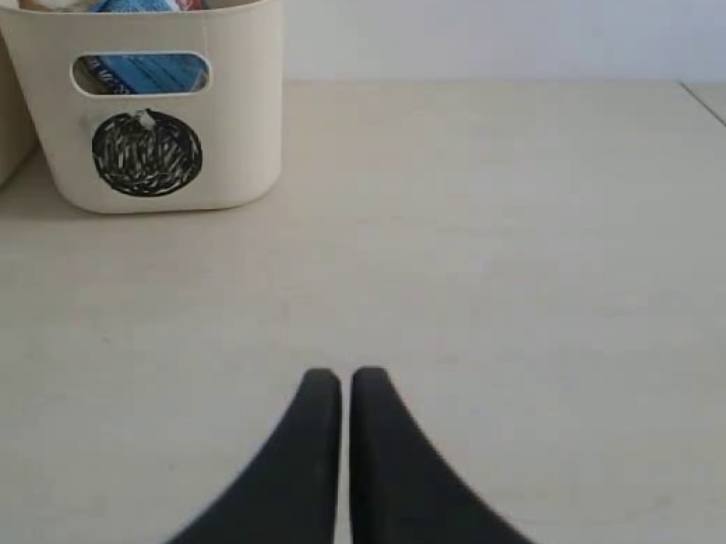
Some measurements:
Out of the spot at pixel (x=0, y=288) and the spot at pixel (x=620, y=530), the one further from the camera is the spot at pixel (x=0, y=288).
Judging by eye, the spot at pixel (x=571, y=438) is thirty-three centimetres from the camera.
In the real scene, the spot at pixel (x=0, y=288) and the spot at pixel (x=338, y=87) are separated by thirty-six centimetres, point to point.
Seen from the camera, the spot at pixel (x=180, y=523) lies further off than the spot at pixel (x=373, y=402) by about nineteen centimetres.
The camera is separated from the spot at pixel (x=596, y=526) by thirty centimetres.
In camera coordinates, the spot at pixel (x=338, y=87) has a depth of sixty-five centimetres.
